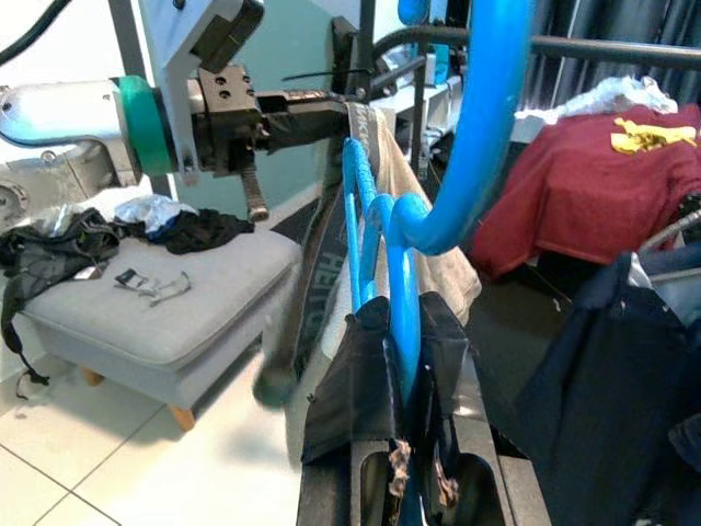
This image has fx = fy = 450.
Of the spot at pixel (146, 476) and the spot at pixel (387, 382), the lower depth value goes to the spot at pixel (387, 382).
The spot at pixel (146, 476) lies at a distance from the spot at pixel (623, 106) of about 184.2 cm.
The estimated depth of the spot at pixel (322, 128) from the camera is 27.7 cm.
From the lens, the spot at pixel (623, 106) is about 157.7 cm away.
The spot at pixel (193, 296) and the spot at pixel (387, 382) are 91.3 cm apart.
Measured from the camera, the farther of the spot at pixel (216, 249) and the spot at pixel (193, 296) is the spot at pixel (216, 249).
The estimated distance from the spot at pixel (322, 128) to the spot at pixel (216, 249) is 84.1 cm.
